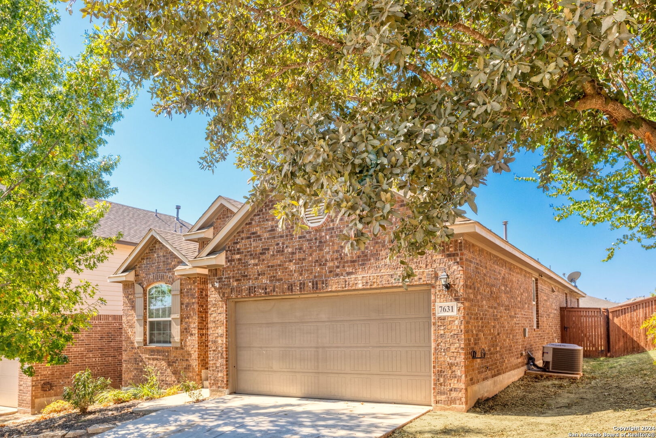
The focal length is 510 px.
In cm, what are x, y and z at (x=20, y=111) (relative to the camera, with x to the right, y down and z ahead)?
(-670, -233, 1112)

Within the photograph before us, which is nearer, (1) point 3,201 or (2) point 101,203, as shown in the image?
(1) point 3,201

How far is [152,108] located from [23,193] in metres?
4.88

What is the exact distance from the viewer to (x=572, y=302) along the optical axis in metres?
26.5

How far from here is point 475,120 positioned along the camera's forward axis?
18.8ft

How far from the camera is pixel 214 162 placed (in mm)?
9023

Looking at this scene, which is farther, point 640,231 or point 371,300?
point 640,231

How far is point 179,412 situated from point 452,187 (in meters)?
8.21

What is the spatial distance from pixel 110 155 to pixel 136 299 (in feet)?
16.0

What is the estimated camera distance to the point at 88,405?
12.2 m

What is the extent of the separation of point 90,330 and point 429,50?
47.5 feet

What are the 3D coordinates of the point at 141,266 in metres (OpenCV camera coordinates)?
(-5.87, 1.48, 16.06)

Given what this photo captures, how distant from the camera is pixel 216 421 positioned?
9531 millimetres

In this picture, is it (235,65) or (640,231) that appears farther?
(640,231)

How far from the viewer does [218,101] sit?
7.45m

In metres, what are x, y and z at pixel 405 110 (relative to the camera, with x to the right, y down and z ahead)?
(0.89, -1.23, 5.83)

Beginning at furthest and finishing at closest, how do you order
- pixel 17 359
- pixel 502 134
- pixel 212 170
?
pixel 17 359, pixel 212 170, pixel 502 134

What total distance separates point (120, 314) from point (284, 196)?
14836 mm

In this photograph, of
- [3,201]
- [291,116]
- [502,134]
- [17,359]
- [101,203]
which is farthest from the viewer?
[17,359]

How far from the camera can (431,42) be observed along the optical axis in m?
8.73

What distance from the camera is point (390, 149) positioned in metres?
5.11

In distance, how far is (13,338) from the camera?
34.3ft

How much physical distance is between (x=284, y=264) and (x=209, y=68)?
539cm
